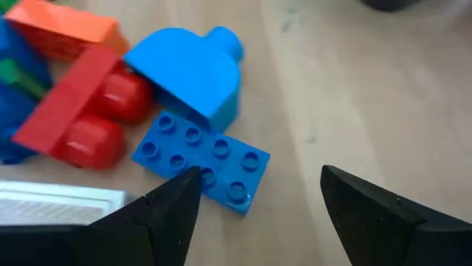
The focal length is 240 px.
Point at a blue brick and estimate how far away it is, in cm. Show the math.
Position in the image: (178, 147)
Edges: (147, 133), (257, 184)
Size in the image = √((257 − 147)² + (184 − 133)²) = 121 px
Actual size ≈ 5.9 cm
Distance = focal length × actual size ÷ size in the image = 240 × 5.9 ÷ 121 = 11.7 cm
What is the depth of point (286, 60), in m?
0.16
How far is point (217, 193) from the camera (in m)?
0.11
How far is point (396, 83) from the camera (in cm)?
15.6
